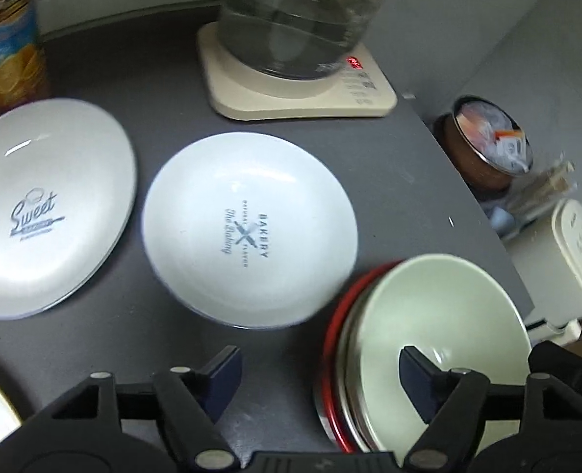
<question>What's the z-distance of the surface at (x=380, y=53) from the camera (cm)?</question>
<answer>From where the picture was taken, the surface at (x=380, y=53) is about 62.6 cm away.</answer>
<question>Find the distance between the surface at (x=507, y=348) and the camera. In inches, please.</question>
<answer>From where the picture was taken, the surface at (x=507, y=348) is about 8.8 in away.</answer>
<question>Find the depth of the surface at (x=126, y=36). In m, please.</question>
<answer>The range from the camera to the surface at (x=126, y=36) is 0.344 m.</answer>
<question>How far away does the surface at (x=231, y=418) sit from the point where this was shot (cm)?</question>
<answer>The camera is separated from the surface at (x=231, y=418) by 23.7 cm.</answer>
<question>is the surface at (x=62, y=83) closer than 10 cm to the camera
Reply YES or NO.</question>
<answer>NO.</answer>
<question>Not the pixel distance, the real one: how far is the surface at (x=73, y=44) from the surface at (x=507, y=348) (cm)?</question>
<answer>In the real scene, the surface at (x=73, y=44) and the surface at (x=507, y=348) are separated by 50.4 cm, point to point.</answer>
